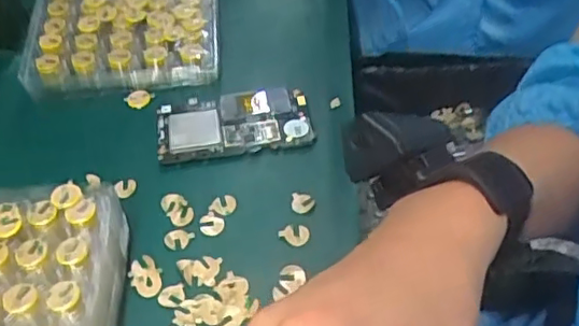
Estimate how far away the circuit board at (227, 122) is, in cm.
52.2
